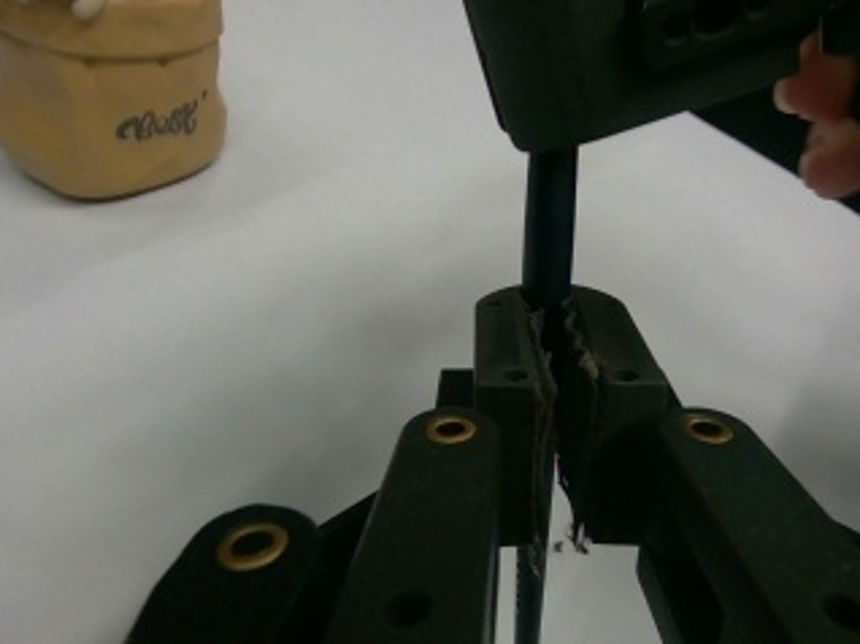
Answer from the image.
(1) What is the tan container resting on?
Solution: It is resting on a white surface.
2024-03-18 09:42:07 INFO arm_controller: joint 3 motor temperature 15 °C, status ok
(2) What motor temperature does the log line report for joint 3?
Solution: The log line reports a motor temperature of 15 °C for joint 3.
(3) Whats the length of the thing seen at [553, 223]
I need it in centimeters. A rough figure will do.
Solution: 2
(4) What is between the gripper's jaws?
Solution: The gripper is holding a thin, dark rod.
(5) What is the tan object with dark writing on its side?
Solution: It looks like a small bag or sack-shaped container with a folded rim.
(6) Need depth of the thing seen at [553, 223] from the camera. I need it in centimeters. A rough figure will do.
Solution: 8
